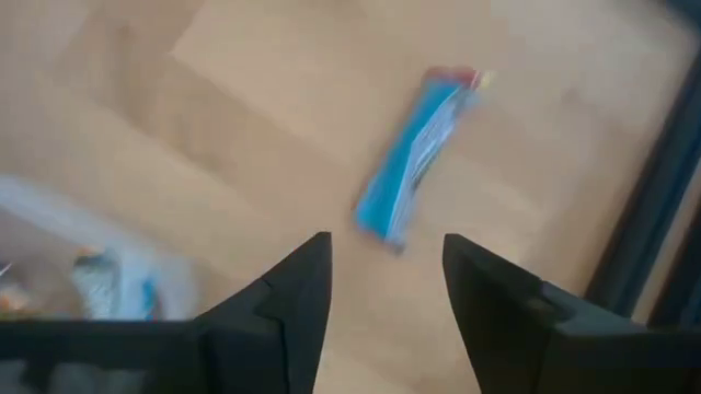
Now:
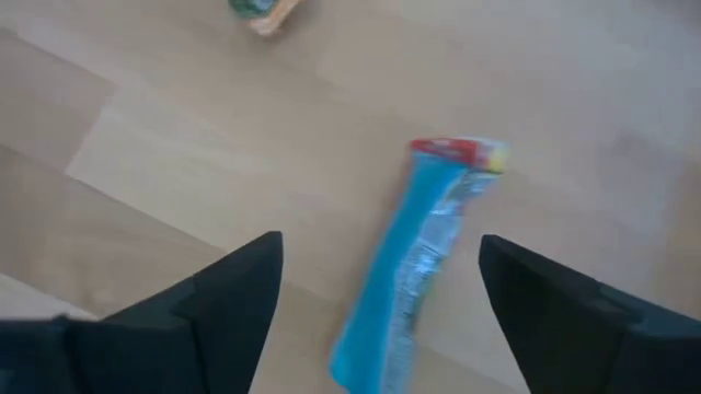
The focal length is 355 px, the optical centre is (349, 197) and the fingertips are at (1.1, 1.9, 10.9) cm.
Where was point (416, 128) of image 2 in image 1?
[429, 58]
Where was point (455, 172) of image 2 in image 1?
[457, 85]
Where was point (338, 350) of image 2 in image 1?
[365, 200]
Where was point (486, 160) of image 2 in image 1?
[479, 80]
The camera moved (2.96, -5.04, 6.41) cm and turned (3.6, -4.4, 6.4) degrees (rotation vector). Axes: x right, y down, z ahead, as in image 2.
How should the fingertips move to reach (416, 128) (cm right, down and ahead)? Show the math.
Same point in image 1: (429, 58)
Lens distortion: small
With the camera's turn undone = (429, 58) rotated by (-3.6, 4.4, -6.4) degrees = (441, 71)
Parallax in y = 71 − 128 = -57 px
Pixels from centre = 71 − 197 = -126 px
Depth = (focal length × move down − pixels from centre × move ahead) / parallax = (355 × (-5.04) − (-126) × 6.41) / (-57) = (-1789.2 − (-807.66)) / (-57) = -981.54 / (-57) = 17.2 cm
Right of the camera = (x − centre x) × depth / focal length = (416 − 349) × 17.2 / 355 = 3.2 cm
Down from the camera = (y − centre y) × depth / focal length = (128 − 197) × 17.2 / 355 = -3.3 cm
From the fingertips = (right, down, depth) − fingertips = (3.2, -3.3, 17.2) − (1.1, 1.9, 10.9) = (2.1, -5.2, 6.3) cm
Is that point where the fingertips would close? no
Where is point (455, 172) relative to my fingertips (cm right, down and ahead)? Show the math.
Same point in image 1: (457, 85)
Lens distortion: small
With the camera's turn undone = (457, 85) rotated by (-3.6, 4.4, -6.4) degrees = (473, 94)
Parallax in y = 94 − 172 = -78 px
Pixels from centre = 94 − 197 = -103 px
Depth = (focal length × move down − pixels from centre × move ahead) / parallax = (355 × (-5.04) − (-103) × 6.41) / (-78) = (-1789.2 − (-660.23)) / (-78) = -1128.97 / (-78) = 14.5 cm
Right of the camera = (x − centre x) × depth / focal length = (455 − 349) × 14.5 / 355 = 4.3 cm
Down from the camera = (y − centre y) × depth / focal length = (172 − 197) × 14.5 / 355 = -1.0 cm
From the fingertips = (right, down, depth) − fingertips = (4.3, -1.0, 14.5) − (1.1, 1.9, 10.9) = (3.2, -2.9, 3.6) cm
Is that point where the fingertips would close? no
